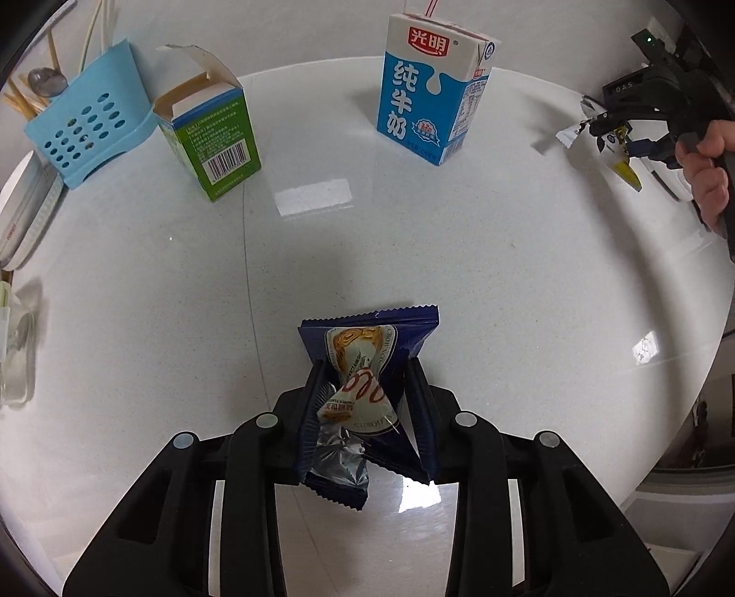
What's the z-distance of the dark blue cookie wrapper at (x=368, y=363) from the camera? (in cm)
Answer:
10.7cm
In three-dimensional space, how far apart are pixel (x=439, y=458) and the dark blue cookie wrapper at (x=368, y=363)? (in cm)
Answer:
4.9cm
Report the depth value at pixel (x=537, y=354). (in cm)
Answer:
15.1cm
I want to know how far the white table at (x=506, y=257) is from the open green box at (x=212, y=133). (in cm)
Answer:
20.6cm
What is the Euclidean distance between pixel (x=299, y=364) and pixel (x=178, y=172)? (in cm)
Answer:
20.1cm
From this vantage point, how far off is the white table at (x=506, y=257)? (in cm)
Answer:
17.3cm
How far away from the viewer does the open green box at (x=212, y=133) sit? (in cm)
Answer:
13.2cm
